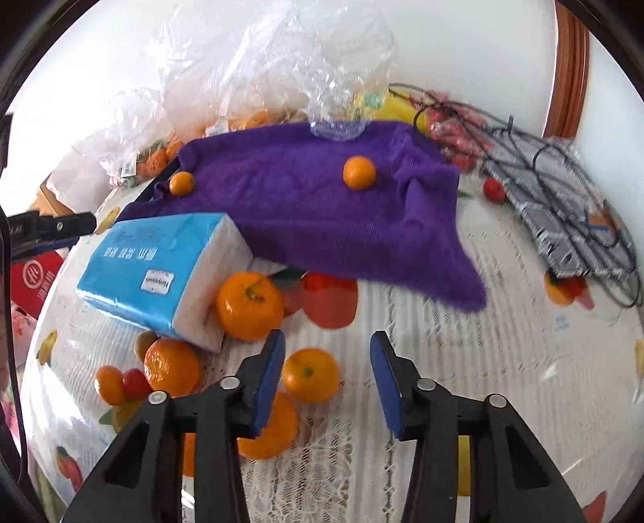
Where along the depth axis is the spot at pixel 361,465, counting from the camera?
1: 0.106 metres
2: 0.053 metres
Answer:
1
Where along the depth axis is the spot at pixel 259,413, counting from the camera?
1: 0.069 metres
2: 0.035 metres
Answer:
1
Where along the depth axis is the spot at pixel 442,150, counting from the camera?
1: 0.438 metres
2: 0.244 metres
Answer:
2
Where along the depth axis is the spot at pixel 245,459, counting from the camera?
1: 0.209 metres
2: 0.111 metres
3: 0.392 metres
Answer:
2
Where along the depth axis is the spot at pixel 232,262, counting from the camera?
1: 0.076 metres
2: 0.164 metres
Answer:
2
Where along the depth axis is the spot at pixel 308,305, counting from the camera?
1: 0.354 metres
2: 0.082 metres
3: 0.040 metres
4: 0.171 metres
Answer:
4
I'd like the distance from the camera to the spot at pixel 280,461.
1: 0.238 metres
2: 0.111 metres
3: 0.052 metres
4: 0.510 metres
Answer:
2
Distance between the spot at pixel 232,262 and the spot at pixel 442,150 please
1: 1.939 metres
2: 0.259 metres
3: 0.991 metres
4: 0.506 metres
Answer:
2
